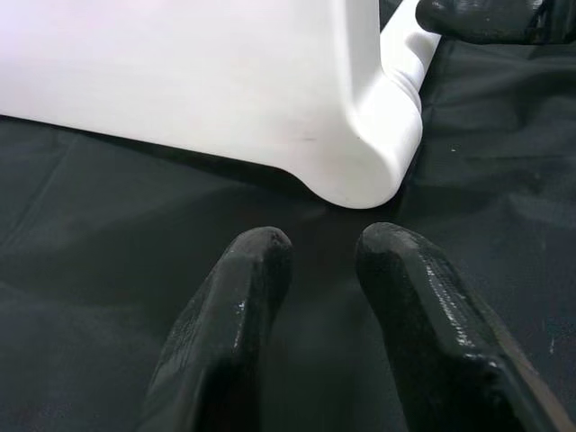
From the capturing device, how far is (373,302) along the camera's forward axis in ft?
0.301

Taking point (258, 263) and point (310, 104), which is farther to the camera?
point (310, 104)

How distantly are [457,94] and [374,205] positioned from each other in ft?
0.351

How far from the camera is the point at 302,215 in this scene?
0.175 meters

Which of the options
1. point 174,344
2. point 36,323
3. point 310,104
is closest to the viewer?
point 174,344

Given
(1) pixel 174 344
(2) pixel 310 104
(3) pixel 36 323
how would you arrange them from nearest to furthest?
(1) pixel 174 344, (2) pixel 310 104, (3) pixel 36 323

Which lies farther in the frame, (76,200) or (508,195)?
(76,200)

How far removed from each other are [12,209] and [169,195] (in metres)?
0.110

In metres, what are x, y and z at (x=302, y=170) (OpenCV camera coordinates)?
(0.006, -0.021, 0.165)

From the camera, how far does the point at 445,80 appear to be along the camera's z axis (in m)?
0.230

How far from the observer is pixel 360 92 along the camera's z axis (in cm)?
13.9

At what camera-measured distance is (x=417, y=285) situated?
2.61 inches

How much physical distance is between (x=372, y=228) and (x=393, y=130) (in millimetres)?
73

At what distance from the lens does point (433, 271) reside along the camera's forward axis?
6.7 centimetres

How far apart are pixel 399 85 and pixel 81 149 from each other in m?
0.202

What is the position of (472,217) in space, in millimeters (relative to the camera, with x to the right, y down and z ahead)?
(82, 0, 163)

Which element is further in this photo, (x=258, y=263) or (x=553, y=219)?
(x=553, y=219)

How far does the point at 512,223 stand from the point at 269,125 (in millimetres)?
112

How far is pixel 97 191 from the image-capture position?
21.9 cm

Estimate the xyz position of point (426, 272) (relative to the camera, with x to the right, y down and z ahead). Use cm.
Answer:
(2.6, 1.0, 6.8)

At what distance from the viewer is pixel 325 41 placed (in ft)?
0.389

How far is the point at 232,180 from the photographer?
198mm

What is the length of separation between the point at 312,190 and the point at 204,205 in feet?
0.196
